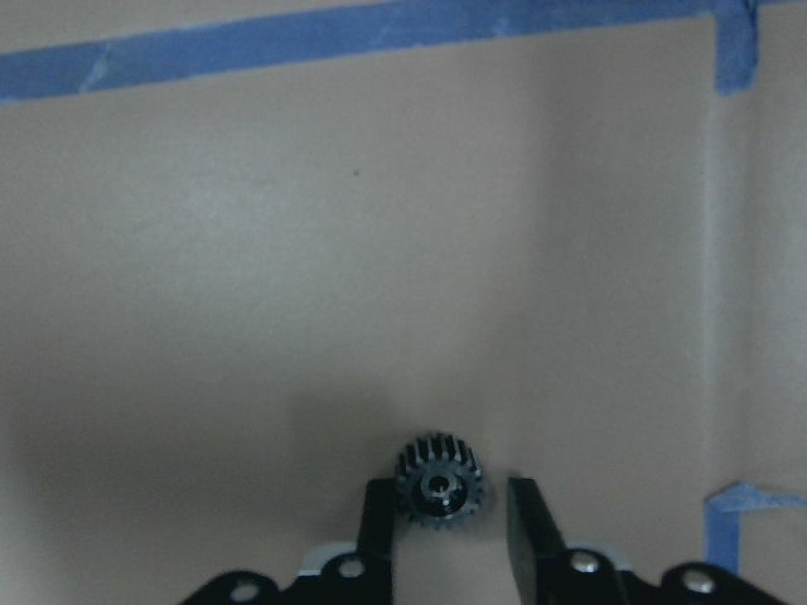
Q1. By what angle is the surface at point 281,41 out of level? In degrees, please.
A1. Approx. 0°

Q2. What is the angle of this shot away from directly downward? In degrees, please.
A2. Approx. 14°

